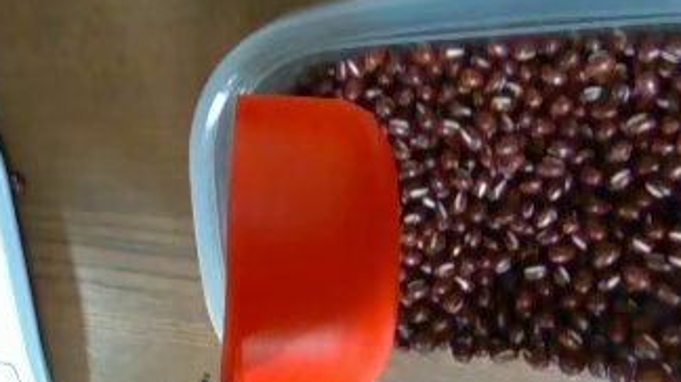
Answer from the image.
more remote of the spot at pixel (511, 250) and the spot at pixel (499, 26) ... spot at pixel (511, 250)
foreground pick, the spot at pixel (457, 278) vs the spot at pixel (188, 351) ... spot at pixel (457, 278)
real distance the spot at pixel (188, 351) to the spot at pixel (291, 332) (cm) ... 21.0
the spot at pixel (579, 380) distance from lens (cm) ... 20.5
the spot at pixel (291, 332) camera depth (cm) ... 10.5
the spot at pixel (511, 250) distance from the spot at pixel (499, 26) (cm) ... 7.0
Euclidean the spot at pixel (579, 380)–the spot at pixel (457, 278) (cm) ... 4.3
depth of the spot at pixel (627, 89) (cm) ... 18.9
